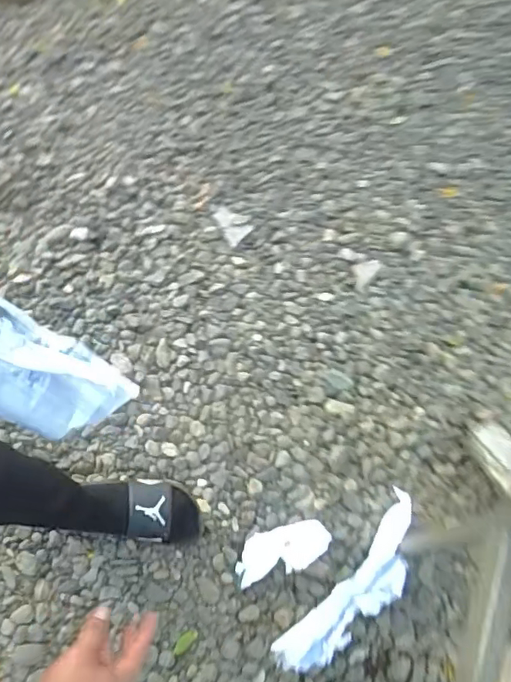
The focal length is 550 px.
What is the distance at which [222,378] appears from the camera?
3.613ft

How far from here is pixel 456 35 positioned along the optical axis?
1575 mm

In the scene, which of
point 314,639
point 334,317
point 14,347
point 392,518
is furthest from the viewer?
point 334,317

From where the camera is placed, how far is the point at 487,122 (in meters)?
1.46

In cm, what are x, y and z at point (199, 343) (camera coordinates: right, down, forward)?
(-12.4, 1.9, 112.9)

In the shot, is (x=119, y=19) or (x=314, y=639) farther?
(x=119, y=19)

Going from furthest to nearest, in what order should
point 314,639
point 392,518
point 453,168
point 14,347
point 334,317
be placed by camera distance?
point 453,168, point 334,317, point 392,518, point 314,639, point 14,347

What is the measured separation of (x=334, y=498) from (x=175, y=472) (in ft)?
1.00

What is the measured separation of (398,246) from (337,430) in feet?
1.49

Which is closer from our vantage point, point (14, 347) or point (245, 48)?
point (14, 347)

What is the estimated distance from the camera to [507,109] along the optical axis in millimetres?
1483

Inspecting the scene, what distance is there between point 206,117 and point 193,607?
111.1cm

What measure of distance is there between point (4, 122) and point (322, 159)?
77.4 centimetres

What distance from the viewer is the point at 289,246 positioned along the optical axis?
125.3cm

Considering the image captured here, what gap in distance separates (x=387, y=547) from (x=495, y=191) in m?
0.87

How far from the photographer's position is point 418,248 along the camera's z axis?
50.08 inches

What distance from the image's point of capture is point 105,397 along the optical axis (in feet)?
2.13

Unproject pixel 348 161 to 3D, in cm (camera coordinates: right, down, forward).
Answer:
(20.7, -40.1, 137.5)

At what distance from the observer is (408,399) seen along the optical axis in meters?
1.11

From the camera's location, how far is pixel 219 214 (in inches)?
49.98

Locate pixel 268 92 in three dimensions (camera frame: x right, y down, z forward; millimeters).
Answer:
(19, -585, 1438)

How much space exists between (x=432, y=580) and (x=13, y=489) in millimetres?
720

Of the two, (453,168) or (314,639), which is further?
(453,168)
